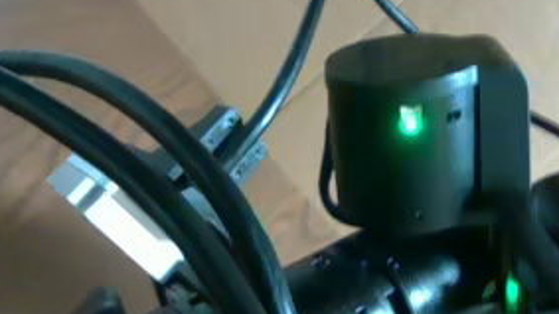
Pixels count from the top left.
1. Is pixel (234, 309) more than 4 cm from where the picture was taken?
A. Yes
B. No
A
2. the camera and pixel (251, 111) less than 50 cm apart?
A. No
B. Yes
A
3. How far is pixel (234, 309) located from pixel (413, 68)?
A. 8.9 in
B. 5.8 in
B
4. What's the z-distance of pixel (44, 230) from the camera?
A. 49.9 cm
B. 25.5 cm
A
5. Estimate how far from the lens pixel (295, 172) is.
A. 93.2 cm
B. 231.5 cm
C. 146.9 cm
A
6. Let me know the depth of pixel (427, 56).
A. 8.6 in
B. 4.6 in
A
